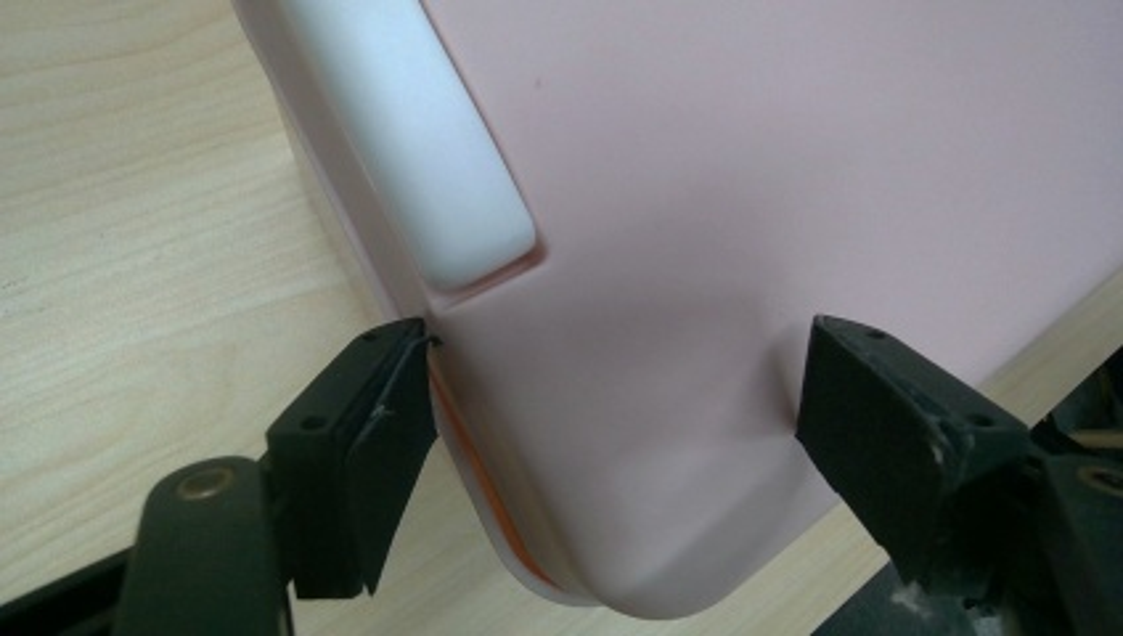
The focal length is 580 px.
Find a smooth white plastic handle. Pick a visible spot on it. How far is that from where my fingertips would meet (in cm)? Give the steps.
Where the fingertips would meet: pixel (610, 356), depth ~ 11.4 cm
Smooth white plastic handle: pixel (411, 123), depth ~ 8.2 cm
Forward = object depth - fingertip depth = 8.2 - 11.4 = -3.2 cm
Right of the fingertips ~ -3.1 cm
Down from the fingertips ~ -3.5 cm
Straight-line distance = sqrt(forward**2 + right**2 + down**2) = sqrt((-3.2)**2 + (-3.1)**2 + (-3.5)**2) = 5.7 cm
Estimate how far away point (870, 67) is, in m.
0.130
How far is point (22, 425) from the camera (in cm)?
18.6
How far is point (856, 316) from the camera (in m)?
0.117
